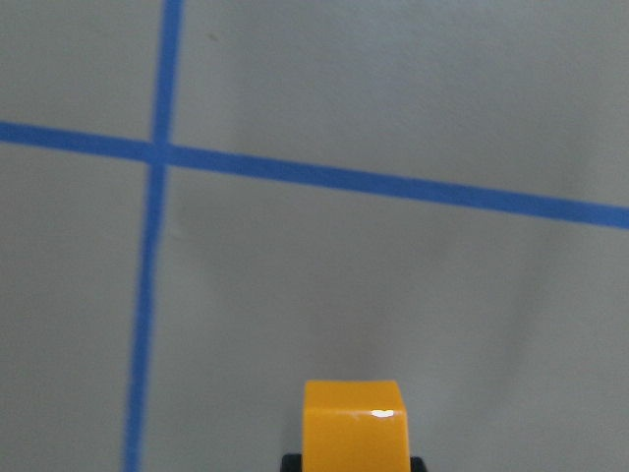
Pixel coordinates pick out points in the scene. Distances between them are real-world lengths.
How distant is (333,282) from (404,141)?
0.244ft

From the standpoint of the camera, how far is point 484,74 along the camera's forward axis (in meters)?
0.208

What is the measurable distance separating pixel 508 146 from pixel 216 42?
14.3cm

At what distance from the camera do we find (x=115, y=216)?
219mm

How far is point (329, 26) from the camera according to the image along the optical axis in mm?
208

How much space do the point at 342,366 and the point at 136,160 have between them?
0.140 metres

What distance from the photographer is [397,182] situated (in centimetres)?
21.3

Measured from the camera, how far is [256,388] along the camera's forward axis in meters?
0.223

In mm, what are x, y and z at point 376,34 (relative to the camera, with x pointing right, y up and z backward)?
(28, 91, -208)

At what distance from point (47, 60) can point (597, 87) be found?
25.5cm

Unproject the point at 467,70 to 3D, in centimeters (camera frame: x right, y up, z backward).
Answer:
(6.9, 7.5, -20.8)

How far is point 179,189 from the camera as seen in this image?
217 mm

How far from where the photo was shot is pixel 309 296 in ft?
0.719

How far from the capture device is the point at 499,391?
219mm

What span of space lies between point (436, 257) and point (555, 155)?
0.234ft

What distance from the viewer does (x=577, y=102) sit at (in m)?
0.207

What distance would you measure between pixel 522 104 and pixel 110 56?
0.632ft

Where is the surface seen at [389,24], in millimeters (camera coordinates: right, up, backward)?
(34, 96, -207)
